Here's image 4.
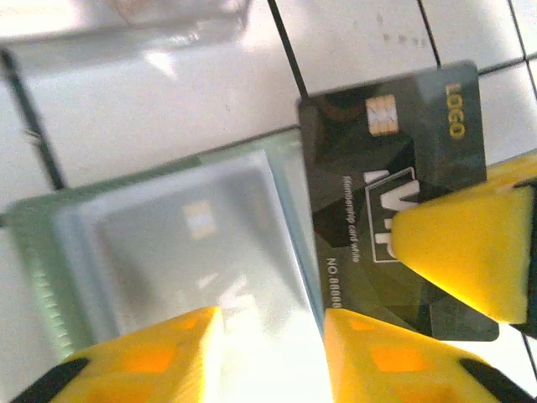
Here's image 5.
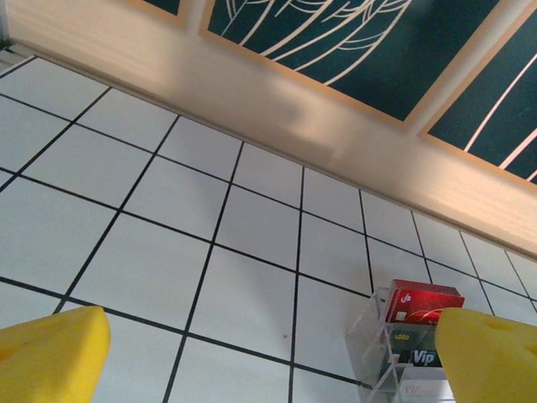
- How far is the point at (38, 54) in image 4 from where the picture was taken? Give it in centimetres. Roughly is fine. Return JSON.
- {"result_cm": 10}
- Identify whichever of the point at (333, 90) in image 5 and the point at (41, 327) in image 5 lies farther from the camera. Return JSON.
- {"result": "point at (333, 90) in image 5"}
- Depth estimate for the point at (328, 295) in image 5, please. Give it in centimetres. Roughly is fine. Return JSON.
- {"result_cm": 37}
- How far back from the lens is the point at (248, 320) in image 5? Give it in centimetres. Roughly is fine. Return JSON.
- {"result_cm": 31}
